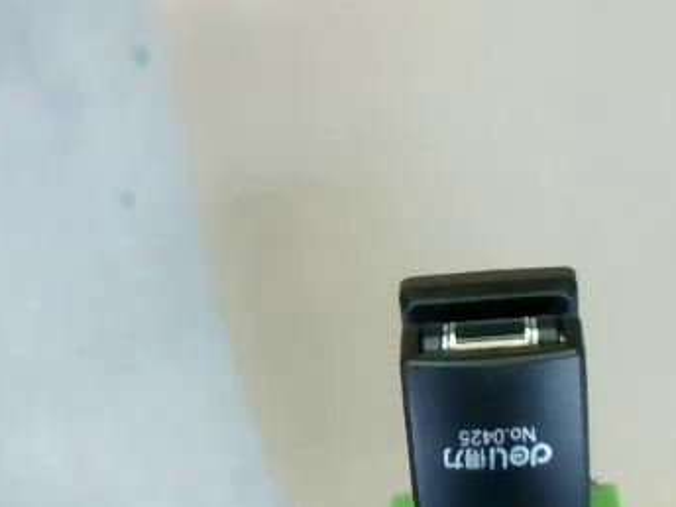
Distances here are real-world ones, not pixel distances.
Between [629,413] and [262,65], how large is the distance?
0.777ft

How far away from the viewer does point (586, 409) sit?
0.326 ft

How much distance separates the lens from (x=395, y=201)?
12.02 inches

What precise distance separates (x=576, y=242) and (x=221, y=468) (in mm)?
1149

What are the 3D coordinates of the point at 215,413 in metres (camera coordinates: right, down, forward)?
(-0.234, 0.293, 1.298)

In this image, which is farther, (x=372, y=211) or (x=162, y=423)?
(x=162, y=423)

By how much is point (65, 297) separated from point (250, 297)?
41.77 inches

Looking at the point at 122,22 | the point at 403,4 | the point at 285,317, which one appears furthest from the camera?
the point at 122,22

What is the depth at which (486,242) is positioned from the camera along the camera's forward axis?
30.7 cm

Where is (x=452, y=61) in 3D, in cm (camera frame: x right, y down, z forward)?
(4.6, -8.1, 28.9)

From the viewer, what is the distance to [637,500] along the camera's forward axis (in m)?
0.333

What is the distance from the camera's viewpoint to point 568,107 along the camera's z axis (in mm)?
290

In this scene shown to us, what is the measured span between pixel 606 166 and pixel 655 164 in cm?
2.3

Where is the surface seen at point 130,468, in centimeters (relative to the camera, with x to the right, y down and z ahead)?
(-42.2, 41.4, 133.6)

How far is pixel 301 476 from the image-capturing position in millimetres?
340

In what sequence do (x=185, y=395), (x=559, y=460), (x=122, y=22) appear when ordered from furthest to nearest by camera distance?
(x=185, y=395) > (x=122, y=22) > (x=559, y=460)

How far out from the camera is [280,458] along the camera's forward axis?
338mm

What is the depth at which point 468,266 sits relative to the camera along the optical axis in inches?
12.19

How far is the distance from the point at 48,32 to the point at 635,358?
1.170 meters

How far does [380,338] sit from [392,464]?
0.216 feet

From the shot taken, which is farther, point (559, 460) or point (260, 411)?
point (260, 411)

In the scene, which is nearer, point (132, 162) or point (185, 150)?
point (185, 150)

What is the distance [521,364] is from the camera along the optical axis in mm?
101
